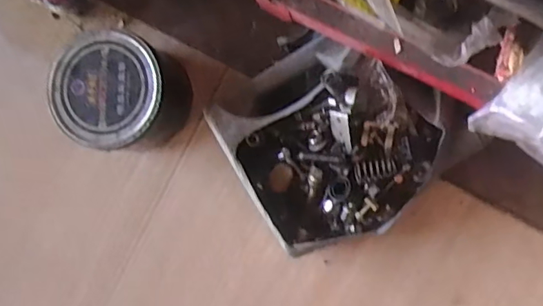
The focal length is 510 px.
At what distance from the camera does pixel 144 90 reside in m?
0.62

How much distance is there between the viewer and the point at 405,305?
2.253 feet

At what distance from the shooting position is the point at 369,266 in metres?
0.69

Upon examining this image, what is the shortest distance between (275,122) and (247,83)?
7.9cm

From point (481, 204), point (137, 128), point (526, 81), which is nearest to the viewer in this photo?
point (526, 81)

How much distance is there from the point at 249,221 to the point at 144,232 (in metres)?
0.16

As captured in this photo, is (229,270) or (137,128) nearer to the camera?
(137,128)

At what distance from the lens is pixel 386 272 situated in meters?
0.69

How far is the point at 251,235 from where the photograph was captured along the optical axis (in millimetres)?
722

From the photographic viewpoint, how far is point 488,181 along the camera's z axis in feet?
2.21

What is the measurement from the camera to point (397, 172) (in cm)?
61.1

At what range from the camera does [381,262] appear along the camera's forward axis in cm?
68.9

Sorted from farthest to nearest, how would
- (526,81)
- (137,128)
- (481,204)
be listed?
(481,204) > (137,128) > (526,81)

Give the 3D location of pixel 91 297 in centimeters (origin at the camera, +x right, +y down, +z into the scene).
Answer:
(-26.2, 21.1, 74.3)

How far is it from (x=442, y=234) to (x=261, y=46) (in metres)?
0.36

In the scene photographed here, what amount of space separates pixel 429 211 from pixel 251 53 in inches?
12.92

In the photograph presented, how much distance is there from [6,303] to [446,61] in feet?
2.24

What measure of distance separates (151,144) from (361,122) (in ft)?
0.92

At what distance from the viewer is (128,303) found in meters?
0.75

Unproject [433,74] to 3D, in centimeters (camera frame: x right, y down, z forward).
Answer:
(18.3, -8.8, 57.5)

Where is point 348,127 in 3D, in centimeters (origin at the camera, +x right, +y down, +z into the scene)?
(9.2, -3.0, 60.6)

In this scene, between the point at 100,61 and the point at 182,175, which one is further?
the point at 182,175

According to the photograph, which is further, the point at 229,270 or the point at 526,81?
the point at 229,270
